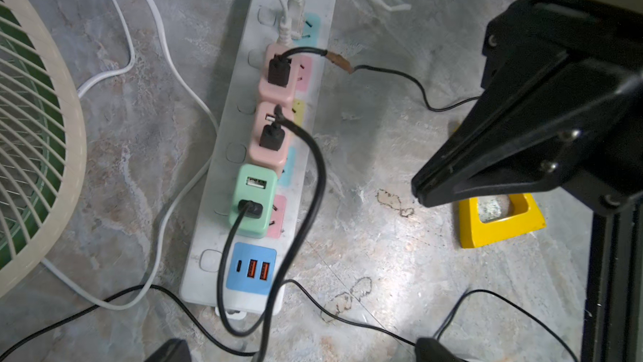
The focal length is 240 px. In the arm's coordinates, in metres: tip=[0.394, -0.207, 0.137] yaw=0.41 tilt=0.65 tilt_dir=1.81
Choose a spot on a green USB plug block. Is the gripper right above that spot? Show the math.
Green USB plug block: at (256, 185)
Where the gripper would land: (285, 303)
Offset right in the image ≈ -0.022 m
Offset up in the image ≈ 0.075 m
Image right, in the arm's axes = (cos(yaw), sin(yaw)) = (cos(0.41), sin(0.41)) = (0.917, 0.399)
Image up, in the arm's axes = (-sin(yaw), cos(yaw)) = (-0.399, 0.917)
Move = offset right × image right + offset up × image up = -0.022 × (0.917, 0.399) + 0.075 × (-0.399, 0.917) = (-0.050, 0.060) m
Target = tip + move = (0.394, -0.207) + (-0.050, 0.060) = (0.344, -0.147) m
Length of the move = √((-0.050)² + 0.060²) = 0.078 m
Lined up (within 0.02 m)? 0.078 ≥ 0.02, so no
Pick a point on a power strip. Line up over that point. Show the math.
Power strip: at (244, 295)
Where the gripper would land: (285, 303)
Offset right in the image ≈ -0.031 m
Offset up in the image ≈ 0.006 m
Image right, in the arm's axes = (cos(yaw), sin(yaw)) = (cos(0.41), sin(0.41)) = (0.917, 0.399)
Image up, in the arm's axes = (-sin(yaw), cos(yaw)) = (-0.399, 0.917)
Move = offset right × image right + offset up × image up = -0.031 × (0.917, 0.399) + 0.006 × (-0.399, 0.917) = (-0.031, -0.007) m
Target = tip + move = (0.394, -0.207) + (-0.031, -0.007) = (0.363, -0.214) m
Length of the move = √((-0.031)² + (-0.007)²) = 0.032 m
Already lined up (within 0.02 m)? 0.032 ≥ 0.02, so no
